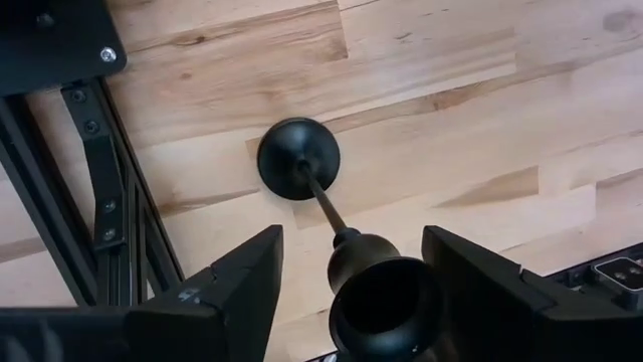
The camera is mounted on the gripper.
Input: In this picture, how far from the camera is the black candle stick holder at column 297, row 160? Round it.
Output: The black candle stick holder at column 297, row 160 lies at roughly 0.27 meters from the camera.
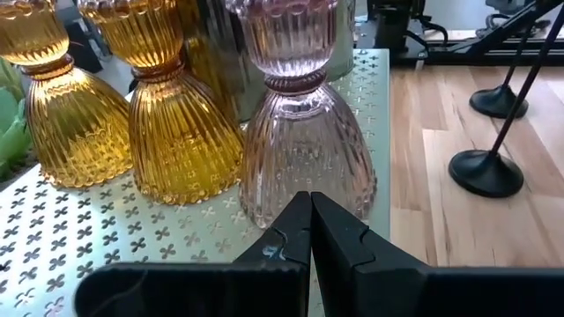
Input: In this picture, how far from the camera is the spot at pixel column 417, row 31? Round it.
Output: The spot at pixel column 417, row 31 lies at roughly 0.54 meters from the camera.
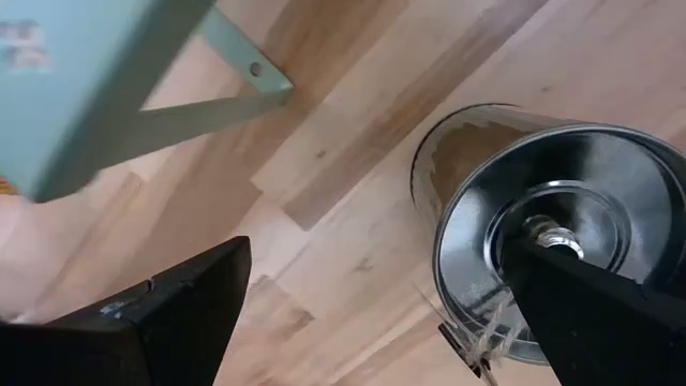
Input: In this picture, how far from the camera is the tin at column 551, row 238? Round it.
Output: The tin at column 551, row 238 lies at roughly 0.10 meters from the camera.
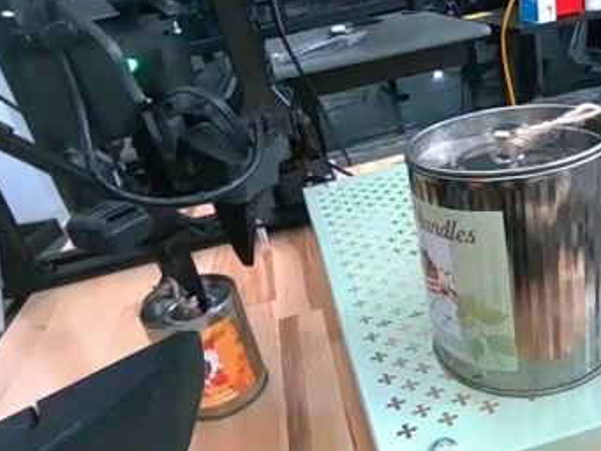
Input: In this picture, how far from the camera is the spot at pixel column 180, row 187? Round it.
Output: The spot at pixel column 180, row 187 lies at roughly 0.41 meters from the camera.
